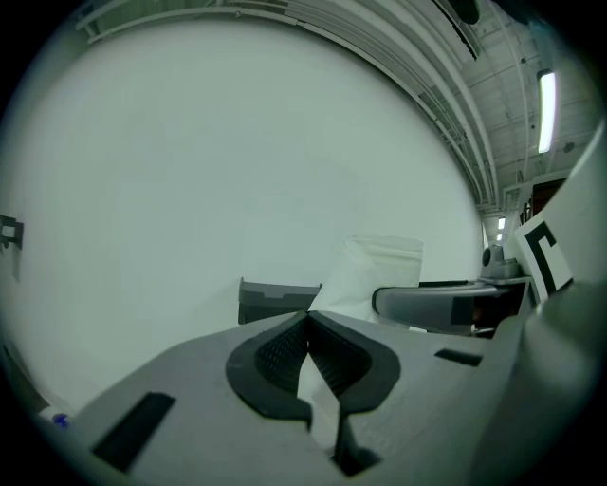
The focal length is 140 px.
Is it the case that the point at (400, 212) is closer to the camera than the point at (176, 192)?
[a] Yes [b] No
[b]
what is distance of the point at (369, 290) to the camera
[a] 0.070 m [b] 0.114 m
[b]
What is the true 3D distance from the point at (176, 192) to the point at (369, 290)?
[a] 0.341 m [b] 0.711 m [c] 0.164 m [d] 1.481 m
[a]
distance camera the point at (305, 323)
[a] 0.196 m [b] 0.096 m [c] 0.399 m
[b]
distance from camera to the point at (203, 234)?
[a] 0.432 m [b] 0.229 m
[b]
